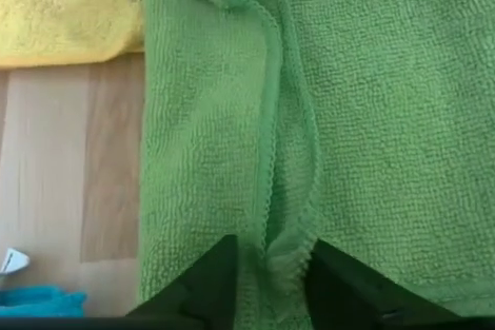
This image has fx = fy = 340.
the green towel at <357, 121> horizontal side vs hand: Right.
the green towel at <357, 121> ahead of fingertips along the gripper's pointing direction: 3 cm.
